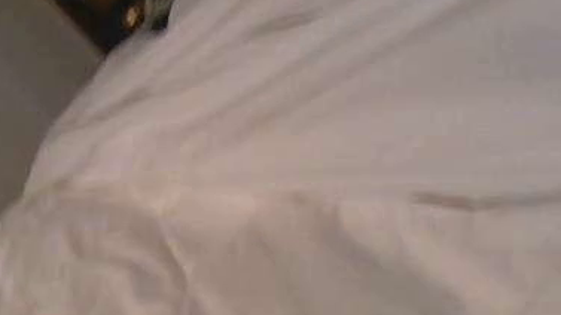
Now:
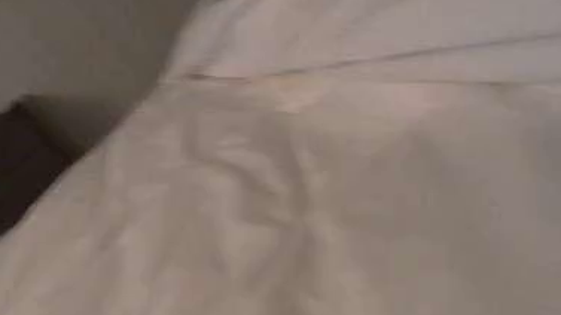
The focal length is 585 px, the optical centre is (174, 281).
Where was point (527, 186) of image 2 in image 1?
[320, 256]
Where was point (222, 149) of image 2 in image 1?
[107, 247]
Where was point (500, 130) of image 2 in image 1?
[302, 223]
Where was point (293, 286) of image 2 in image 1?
out of view
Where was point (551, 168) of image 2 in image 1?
[331, 245]
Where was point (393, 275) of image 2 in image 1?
out of view
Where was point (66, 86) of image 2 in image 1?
out of view
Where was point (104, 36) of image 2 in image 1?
out of view
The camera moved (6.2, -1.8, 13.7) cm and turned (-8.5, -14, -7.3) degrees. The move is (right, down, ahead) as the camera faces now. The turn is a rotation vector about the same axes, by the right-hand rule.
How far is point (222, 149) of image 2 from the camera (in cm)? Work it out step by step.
In image 1: (107, 247)
Lens distortion: small
With the camera's turn undone = (107, 247) rotated by (8.5, 14, 7.3) degrees = (261, 159)
Parallax in x = 261 - 222 = 39 px
Pixels from centre = 261 - 174 = 87 px
Depth = (focal length × move right - pixels from centre × move ahead) / parallax = (585 × 6.2 - 87 × 13.7) / 39 = (3627 - 1191.9) / 39 = 2435.1 / 39 = 62.4 cm
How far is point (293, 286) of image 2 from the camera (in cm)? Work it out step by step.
In image 1: out of view, so can't triangulate
Depth ≈ 30.9 cm
